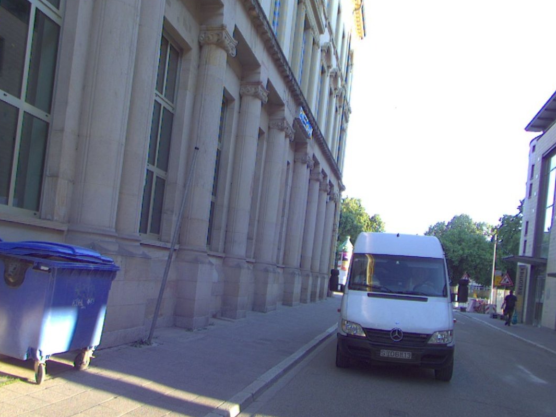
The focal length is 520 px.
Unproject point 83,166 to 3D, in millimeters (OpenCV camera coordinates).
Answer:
(-2638, -547, 6863)

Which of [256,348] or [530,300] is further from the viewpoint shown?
[530,300]

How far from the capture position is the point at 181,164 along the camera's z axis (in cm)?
1046

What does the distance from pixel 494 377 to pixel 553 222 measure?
21054mm

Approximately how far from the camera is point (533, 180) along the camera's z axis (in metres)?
35.3

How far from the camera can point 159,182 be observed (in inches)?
407

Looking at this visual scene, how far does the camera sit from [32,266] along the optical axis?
4.77m

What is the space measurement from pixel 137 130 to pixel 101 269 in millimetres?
2842

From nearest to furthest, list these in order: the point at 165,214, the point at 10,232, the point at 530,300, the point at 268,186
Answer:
the point at 10,232
the point at 165,214
the point at 268,186
the point at 530,300

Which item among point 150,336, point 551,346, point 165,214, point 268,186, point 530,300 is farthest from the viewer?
point 530,300

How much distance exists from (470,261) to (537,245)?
42316 millimetres

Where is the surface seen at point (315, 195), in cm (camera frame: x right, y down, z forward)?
(170, -53, 2437)

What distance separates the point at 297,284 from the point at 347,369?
1194cm

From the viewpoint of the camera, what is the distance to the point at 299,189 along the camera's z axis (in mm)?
20889

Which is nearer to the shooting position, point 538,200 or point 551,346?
point 551,346

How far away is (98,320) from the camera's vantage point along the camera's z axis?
5617mm

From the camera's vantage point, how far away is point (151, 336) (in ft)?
25.5

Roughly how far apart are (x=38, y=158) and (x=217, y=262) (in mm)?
6576

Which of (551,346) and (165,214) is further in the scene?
(551,346)

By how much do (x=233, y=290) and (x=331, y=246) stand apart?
2140 cm

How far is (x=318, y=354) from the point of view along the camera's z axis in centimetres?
1030

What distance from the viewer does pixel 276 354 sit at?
9.12 m

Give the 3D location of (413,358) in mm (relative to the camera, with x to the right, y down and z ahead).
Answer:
(2070, 2219, 7922)
